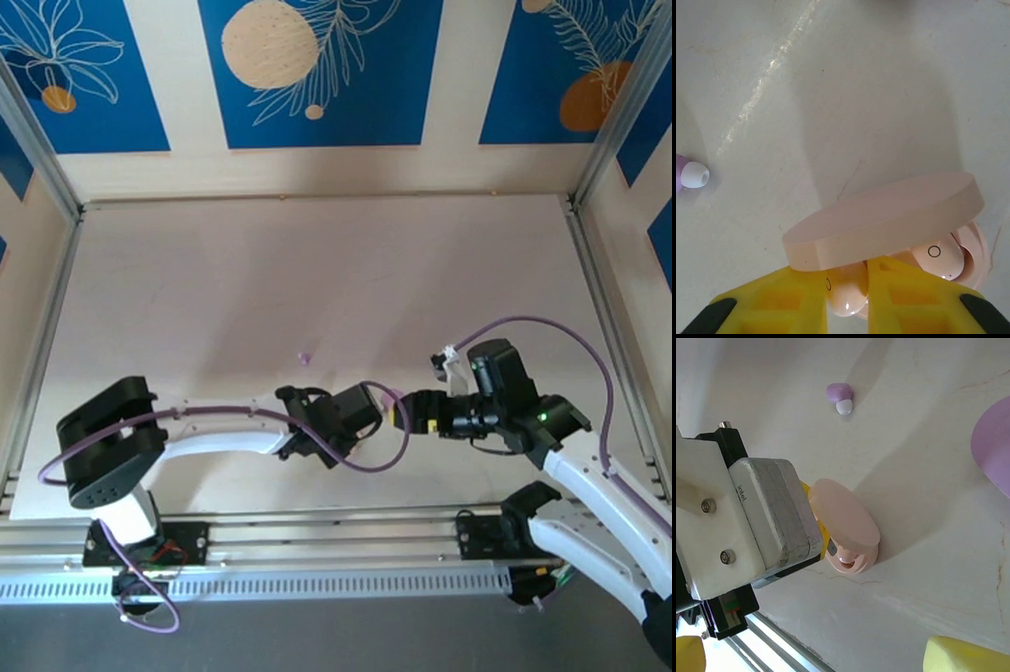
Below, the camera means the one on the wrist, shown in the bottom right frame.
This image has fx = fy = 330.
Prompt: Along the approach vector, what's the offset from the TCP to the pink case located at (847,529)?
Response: ~10.4 cm.

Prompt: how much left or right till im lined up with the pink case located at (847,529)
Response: Right: 1.9 cm.

